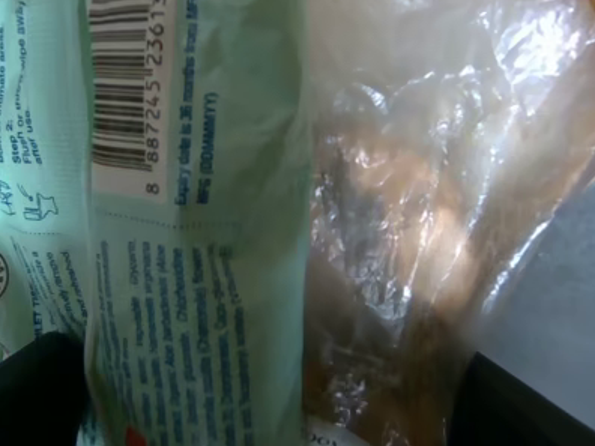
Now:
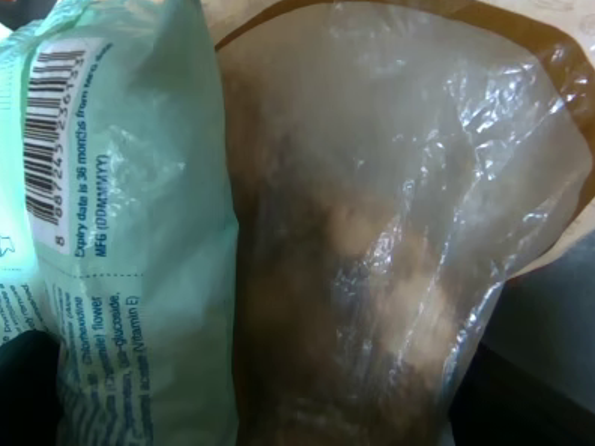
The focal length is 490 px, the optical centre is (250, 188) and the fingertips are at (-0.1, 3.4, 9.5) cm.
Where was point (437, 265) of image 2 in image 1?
[476, 206]
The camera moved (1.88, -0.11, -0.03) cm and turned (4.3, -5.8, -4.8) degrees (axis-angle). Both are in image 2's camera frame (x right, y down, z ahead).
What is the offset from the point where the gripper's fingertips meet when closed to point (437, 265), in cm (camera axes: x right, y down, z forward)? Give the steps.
In image 1: (476, 206)
Lens distortion: small
Without the rotation = (476, 206) rotated by (-4.3, 5.8, 4.8) degrees = (537, 267)
Shift in x = 537 - 437 = 100 px
Pixels from centre = 537 - 250 = 287 px
Depth = (focal length · move right - pixels from centre · move ahead) / shift = (490 · 1.88 - 287 · (-0.03)) / 100 = (921.2 - (-8.61)) / 100 = 929.81 / 100 = 9.3 cm
Right of the camera = (x - centre x) · depth / focal length = (437 - 250) · 9.3 / 490 = 3.5 cm
Down from the camera = (y - centre y) · depth / focal length = (265 - 188) · 9.3 / 490 = 1.5 cm
From the fingertips = (right, down, depth) - fingertips = (3.5, 1.5, 9.3) - (-0.1, 3.4, 9.5) = (3.6, -1.9, -0.2) cm
If I closed now, would that point be between the fingertips? no
